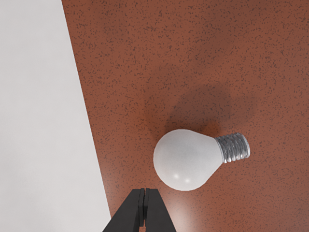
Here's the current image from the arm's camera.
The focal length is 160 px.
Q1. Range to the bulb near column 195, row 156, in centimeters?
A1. 12.7 cm.

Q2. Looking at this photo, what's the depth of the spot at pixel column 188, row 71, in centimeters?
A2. 16.4 cm.

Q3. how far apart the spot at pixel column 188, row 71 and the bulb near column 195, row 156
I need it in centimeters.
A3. 8.8 cm.

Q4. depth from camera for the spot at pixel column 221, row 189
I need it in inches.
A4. 7.6 in.

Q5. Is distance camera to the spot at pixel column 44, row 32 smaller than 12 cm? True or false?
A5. False.

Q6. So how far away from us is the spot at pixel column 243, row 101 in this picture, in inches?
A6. 6.8 in.

